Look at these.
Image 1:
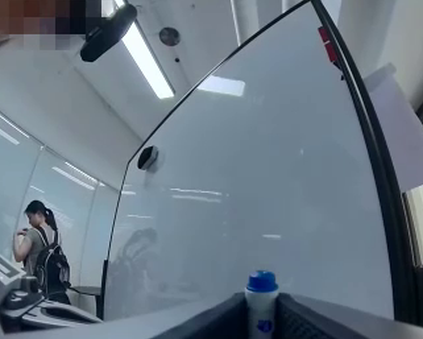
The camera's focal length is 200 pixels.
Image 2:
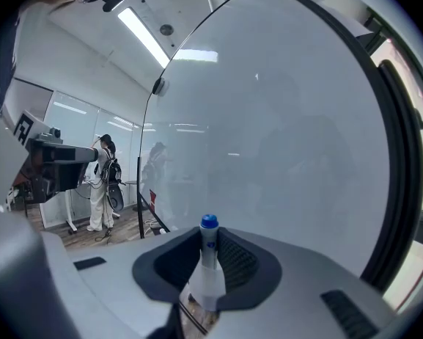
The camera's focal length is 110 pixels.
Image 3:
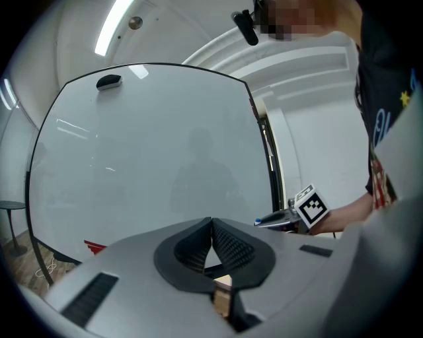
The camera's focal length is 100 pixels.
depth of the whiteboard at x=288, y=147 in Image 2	10.3 cm
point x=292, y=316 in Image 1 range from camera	7.3 cm
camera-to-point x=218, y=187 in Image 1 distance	36.9 cm
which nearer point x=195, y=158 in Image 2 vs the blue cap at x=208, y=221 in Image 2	the blue cap at x=208, y=221 in Image 2
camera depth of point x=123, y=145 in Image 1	373.7 cm
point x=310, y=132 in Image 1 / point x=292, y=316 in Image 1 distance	22.6 cm
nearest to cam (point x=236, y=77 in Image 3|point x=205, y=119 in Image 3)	point x=205, y=119 in Image 3
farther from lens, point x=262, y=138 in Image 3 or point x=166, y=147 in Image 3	point x=262, y=138 in Image 3
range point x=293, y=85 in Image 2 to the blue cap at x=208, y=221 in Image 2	17.6 cm
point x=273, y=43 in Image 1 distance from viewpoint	41.0 cm
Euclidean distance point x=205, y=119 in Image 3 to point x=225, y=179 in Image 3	23.1 cm
